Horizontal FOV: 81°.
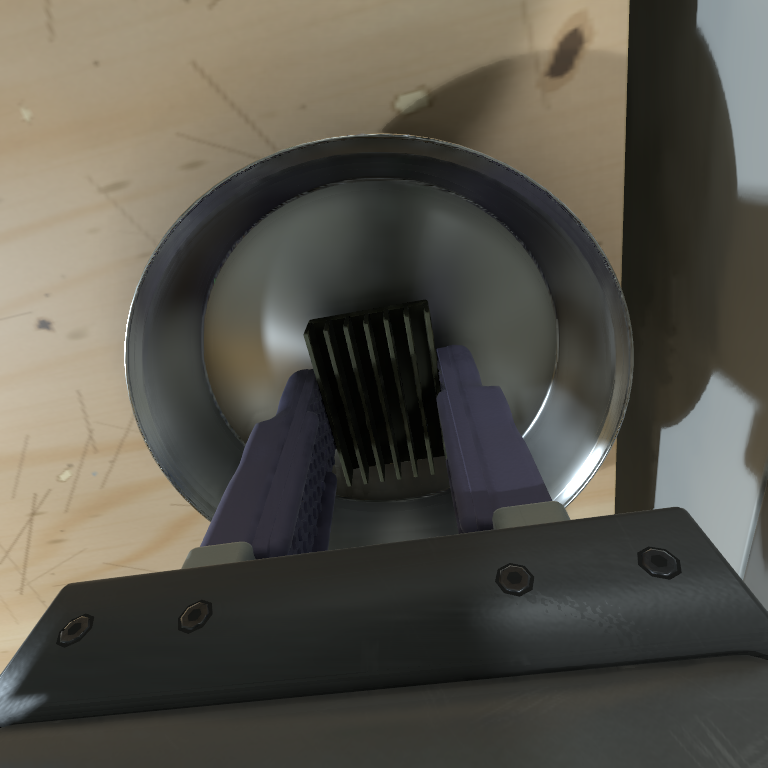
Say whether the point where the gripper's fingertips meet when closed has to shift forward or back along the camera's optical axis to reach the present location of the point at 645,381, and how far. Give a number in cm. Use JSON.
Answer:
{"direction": "forward", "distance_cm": 6.8}

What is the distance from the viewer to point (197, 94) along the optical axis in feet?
0.433

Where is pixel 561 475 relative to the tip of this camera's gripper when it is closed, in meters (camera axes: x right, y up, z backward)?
(0.062, -0.029, -0.003)

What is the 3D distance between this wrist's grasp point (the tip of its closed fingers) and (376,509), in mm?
63

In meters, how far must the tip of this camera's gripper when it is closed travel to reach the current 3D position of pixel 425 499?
0.062

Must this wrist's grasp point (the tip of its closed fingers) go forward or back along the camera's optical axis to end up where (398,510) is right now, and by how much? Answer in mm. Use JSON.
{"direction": "forward", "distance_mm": 37}

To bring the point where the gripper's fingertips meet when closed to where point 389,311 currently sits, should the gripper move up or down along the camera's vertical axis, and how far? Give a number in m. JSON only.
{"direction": "up", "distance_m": 0.025}

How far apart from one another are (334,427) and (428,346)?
41mm

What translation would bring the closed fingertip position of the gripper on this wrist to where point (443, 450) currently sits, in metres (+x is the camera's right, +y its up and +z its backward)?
(0.022, -0.021, -0.010)

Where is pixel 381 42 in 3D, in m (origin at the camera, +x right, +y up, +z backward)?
(-0.001, 0.096, -0.126)

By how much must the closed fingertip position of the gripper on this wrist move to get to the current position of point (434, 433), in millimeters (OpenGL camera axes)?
(18, -14, -6)

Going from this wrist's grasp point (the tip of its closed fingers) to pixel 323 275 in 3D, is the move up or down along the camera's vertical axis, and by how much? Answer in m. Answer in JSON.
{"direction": "up", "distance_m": 0.039}

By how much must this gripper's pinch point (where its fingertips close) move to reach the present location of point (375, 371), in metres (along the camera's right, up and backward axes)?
(-0.003, 0.007, 0.016)

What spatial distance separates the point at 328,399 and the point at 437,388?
3.5cm

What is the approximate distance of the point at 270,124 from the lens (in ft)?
0.445

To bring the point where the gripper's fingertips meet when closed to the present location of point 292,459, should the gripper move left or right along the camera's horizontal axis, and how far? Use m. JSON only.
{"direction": "left", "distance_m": 0.022}

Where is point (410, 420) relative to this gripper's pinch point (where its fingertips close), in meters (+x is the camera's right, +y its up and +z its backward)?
(0.009, -0.010, -0.004)

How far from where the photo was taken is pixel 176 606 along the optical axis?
6.3cm

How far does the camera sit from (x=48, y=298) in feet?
0.532

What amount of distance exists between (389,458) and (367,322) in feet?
0.189
